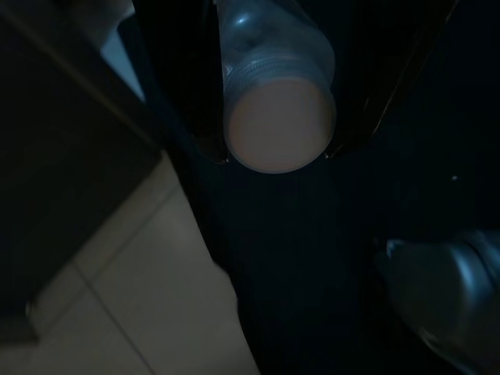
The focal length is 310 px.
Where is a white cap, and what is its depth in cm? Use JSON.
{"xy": [280, 124], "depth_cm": 8.3}
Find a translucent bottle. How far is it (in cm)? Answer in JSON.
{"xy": [278, 60], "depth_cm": 7.4}
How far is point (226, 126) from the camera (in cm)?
8.6
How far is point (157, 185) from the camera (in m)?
0.823
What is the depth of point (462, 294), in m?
0.234
